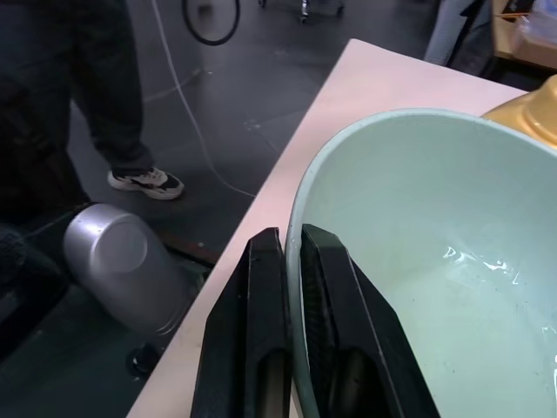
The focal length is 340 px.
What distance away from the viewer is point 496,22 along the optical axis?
1093mm

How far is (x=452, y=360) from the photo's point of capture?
13.4 centimetres

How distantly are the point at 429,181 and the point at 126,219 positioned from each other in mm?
327

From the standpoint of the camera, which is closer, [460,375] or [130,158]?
[460,375]

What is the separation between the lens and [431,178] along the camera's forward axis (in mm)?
143

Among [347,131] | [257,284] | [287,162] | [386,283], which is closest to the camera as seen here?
[257,284]

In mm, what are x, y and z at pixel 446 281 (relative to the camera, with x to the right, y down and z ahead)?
(74, 32, 147)

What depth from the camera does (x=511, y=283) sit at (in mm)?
148

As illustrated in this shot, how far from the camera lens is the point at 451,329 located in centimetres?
13.9

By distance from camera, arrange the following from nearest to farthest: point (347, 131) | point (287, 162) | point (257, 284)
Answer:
1. point (257, 284)
2. point (347, 131)
3. point (287, 162)

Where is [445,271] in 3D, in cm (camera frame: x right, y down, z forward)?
(7.5, 2.7, 14.9)

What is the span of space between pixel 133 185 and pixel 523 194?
117.4 cm

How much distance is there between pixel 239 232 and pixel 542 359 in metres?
0.208

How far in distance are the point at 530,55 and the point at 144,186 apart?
1.245 m

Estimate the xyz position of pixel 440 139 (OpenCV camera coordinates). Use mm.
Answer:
(65, -27, 132)

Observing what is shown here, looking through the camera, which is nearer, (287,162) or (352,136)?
(352,136)

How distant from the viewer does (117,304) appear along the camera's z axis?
37.5 cm

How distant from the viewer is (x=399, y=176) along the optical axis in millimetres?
139

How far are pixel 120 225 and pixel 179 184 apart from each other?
0.863 metres

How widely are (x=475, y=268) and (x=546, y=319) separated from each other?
0.032 m

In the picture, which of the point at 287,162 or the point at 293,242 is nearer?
the point at 293,242

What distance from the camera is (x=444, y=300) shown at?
0.473 feet

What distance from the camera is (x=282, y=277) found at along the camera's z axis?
0.073 meters
